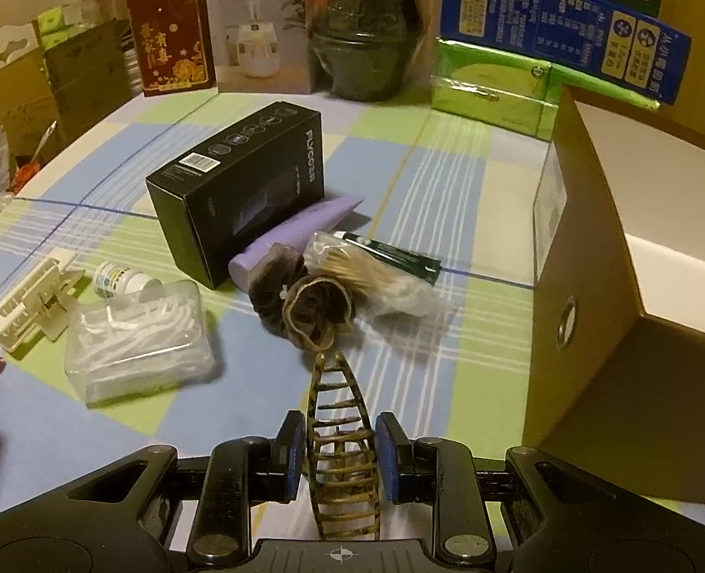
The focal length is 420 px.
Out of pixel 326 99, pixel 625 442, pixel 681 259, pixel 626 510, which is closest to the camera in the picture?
pixel 626 510

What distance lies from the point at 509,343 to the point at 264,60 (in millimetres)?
458

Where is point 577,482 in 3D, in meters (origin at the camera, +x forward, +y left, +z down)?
(0.071, -0.046, 0.038)

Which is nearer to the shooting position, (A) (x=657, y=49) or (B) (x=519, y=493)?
(B) (x=519, y=493)

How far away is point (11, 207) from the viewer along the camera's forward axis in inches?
14.44

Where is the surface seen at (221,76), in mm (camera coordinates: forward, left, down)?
(520, 176, -290)

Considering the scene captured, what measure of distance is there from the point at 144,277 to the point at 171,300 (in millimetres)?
36

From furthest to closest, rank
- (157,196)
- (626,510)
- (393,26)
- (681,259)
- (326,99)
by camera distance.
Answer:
(326,99)
(393,26)
(681,259)
(157,196)
(626,510)

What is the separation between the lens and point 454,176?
382mm

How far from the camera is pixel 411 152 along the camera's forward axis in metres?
0.411

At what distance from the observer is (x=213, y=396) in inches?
8.64

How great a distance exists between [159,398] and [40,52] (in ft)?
3.677

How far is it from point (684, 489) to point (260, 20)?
60.2 centimetres

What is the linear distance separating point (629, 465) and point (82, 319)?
1.004 feet

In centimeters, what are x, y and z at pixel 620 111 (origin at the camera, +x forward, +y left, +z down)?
(26.4, -20.6, -13.8)

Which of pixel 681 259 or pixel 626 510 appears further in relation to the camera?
pixel 681 259

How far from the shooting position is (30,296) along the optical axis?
0.231 metres

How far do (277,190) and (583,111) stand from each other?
0.786ft

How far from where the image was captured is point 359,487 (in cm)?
12.4

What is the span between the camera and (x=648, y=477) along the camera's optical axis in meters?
0.158

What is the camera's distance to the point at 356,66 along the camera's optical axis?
0.459 m

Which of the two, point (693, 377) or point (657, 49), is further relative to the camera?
point (657, 49)

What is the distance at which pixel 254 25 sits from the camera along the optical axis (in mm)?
459
